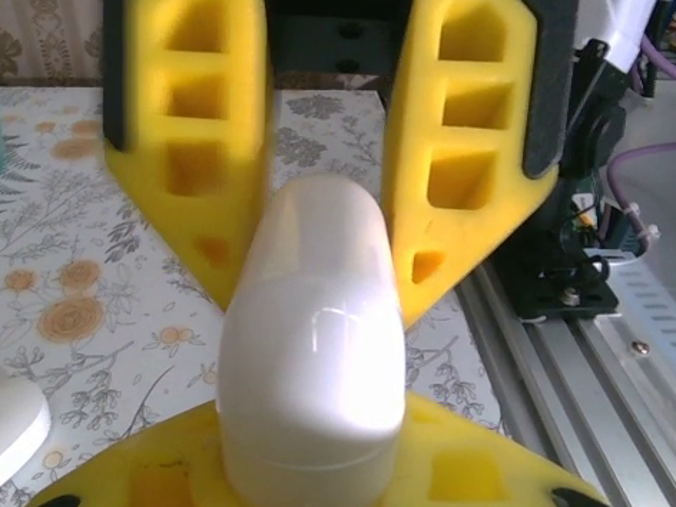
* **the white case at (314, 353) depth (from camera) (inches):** 2.2
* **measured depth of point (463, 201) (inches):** 4.0
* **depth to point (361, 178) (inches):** 19.5
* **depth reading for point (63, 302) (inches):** 13.9
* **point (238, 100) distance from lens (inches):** 3.5
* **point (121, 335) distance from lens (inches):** 13.4
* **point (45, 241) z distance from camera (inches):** 15.6
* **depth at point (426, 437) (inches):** 2.9
